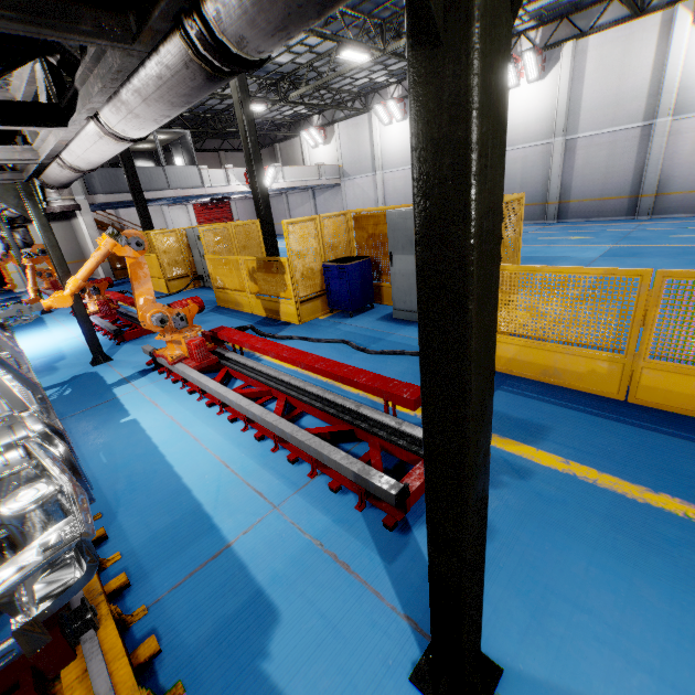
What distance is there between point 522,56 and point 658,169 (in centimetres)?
828

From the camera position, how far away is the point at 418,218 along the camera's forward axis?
1011mm

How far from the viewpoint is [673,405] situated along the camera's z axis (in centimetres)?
376

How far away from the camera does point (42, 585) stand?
6.25 feet

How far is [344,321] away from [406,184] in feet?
68.2

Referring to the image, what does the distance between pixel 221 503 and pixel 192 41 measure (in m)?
3.43

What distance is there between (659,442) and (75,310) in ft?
29.7

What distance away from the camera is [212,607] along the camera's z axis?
8.00 feet

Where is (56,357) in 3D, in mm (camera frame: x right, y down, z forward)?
(-6515, 242, 7907)

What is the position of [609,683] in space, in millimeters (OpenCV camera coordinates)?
(1373, 1763, 1838)

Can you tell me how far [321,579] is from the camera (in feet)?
8.30

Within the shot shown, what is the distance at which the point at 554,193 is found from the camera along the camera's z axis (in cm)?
1897

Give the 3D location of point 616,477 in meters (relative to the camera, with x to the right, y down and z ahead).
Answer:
(2.34, 1.13, 3.06)

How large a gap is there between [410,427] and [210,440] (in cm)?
246

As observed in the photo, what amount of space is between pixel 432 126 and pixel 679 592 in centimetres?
307

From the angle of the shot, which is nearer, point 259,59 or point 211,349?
point 259,59

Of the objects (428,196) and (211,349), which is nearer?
(428,196)

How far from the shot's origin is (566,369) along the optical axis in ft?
14.4

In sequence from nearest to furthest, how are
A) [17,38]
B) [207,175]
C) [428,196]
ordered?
1. [428,196]
2. [17,38]
3. [207,175]

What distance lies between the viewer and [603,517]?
272cm

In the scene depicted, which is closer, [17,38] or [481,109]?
[481,109]

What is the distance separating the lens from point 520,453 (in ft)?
11.3

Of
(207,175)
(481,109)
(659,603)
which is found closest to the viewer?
(481,109)
